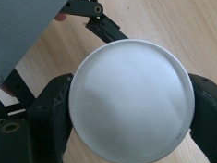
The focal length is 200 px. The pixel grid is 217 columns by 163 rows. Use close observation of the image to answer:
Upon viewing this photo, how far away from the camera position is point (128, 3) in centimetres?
26.7

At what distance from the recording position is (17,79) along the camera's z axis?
13.1cm

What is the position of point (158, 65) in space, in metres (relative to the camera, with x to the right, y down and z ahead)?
(0.021, -0.007, 0.086)

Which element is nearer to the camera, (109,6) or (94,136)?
(94,136)

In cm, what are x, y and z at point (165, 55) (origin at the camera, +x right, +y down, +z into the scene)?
(2.5, -1.1, 8.6)

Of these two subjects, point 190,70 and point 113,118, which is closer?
point 113,118

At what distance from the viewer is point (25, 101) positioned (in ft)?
0.44

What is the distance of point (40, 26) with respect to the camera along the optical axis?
0.11m

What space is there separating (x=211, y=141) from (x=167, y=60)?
1.42 inches

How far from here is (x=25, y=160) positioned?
0.177 feet

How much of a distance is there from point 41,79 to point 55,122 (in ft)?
0.69

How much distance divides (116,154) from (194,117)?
1.48 inches

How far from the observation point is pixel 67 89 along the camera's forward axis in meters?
0.09

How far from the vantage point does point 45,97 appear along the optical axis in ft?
0.26

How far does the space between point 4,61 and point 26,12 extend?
30 mm

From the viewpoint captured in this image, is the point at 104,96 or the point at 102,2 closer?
the point at 104,96

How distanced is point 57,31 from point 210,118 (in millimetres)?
234

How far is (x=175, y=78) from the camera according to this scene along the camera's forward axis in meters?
0.09

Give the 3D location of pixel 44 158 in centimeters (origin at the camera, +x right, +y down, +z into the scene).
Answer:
(-2.3, 2.8, 7.4)

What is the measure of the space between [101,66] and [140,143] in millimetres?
36

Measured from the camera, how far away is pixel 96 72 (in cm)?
8.7
